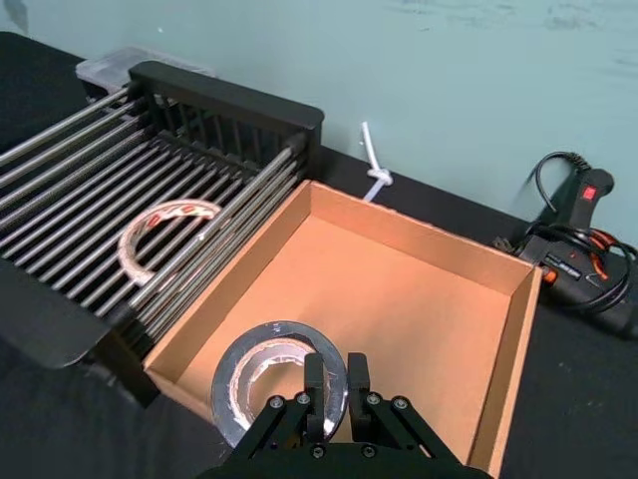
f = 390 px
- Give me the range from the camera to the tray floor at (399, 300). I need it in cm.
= 30.7
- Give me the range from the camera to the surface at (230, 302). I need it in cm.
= 29.3
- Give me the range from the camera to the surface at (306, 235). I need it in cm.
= 35.4
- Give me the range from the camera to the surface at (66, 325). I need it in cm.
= 19.4
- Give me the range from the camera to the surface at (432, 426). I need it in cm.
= 24.4
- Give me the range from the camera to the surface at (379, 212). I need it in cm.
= 32.5
